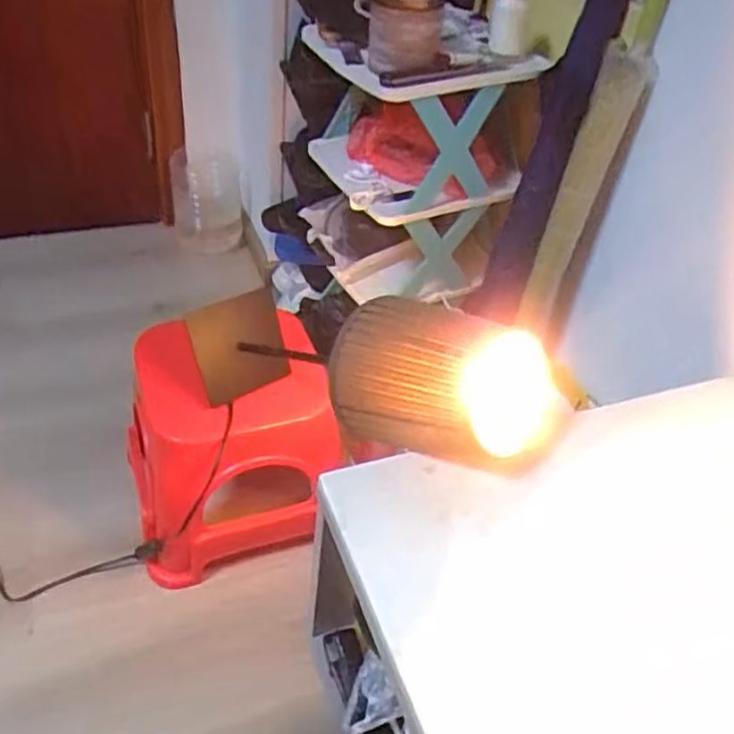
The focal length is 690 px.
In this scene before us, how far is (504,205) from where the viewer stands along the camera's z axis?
0.928 metres

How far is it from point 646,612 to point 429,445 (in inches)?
9.40

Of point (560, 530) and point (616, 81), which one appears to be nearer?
point (560, 530)

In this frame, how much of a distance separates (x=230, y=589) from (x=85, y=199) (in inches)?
32.18

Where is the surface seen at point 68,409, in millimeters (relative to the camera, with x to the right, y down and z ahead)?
(-499, 71, 1146)

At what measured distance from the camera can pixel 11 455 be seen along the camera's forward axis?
108.7 centimetres

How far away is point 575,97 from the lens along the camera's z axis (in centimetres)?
84.2

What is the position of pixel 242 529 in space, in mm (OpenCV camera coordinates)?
(-168, 219, 926)

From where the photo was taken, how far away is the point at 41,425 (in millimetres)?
1126

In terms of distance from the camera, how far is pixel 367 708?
656 millimetres

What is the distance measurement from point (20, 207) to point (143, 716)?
95.5cm

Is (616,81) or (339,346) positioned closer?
(339,346)

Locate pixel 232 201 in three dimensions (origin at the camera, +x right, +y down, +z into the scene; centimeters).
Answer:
(-25.7, -31.7, 131.3)

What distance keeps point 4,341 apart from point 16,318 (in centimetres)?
4.9

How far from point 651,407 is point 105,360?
88.0cm

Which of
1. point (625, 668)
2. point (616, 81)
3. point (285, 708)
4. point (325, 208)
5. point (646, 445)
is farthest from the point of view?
point (325, 208)

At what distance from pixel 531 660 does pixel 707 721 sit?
0.486 feet

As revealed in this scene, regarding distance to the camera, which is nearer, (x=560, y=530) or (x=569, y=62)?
(x=560, y=530)

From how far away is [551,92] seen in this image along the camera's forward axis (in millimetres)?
830

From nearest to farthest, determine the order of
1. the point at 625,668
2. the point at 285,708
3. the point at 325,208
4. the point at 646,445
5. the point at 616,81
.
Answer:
the point at 625,668 → the point at 646,445 → the point at 616,81 → the point at 285,708 → the point at 325,208

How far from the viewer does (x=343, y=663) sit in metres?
0.731

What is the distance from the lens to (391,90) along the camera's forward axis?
0.743 m

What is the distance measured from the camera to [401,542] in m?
0.581
